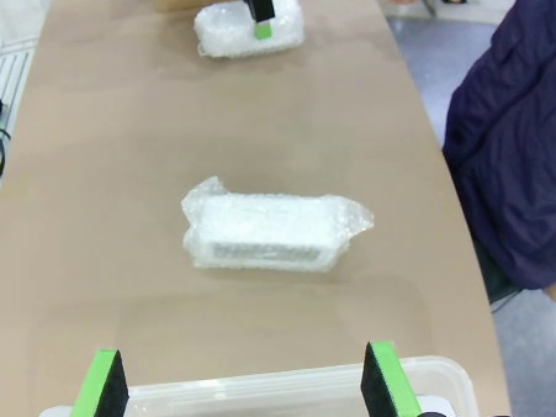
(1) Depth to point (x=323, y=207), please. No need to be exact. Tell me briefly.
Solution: Looks like 44 centimetres.
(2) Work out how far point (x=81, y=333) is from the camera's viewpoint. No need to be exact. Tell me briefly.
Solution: Approximately 44 centimetres.
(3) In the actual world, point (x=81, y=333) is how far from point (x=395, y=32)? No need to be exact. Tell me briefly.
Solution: Roughly 206 centimetres.
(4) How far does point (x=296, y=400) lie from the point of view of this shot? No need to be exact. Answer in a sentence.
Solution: Its depth is about 40 centimetres.
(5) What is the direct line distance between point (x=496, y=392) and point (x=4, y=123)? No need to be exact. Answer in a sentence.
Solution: I get 90 centimetres.
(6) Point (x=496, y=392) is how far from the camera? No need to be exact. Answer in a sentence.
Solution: That's 43 centimetres.
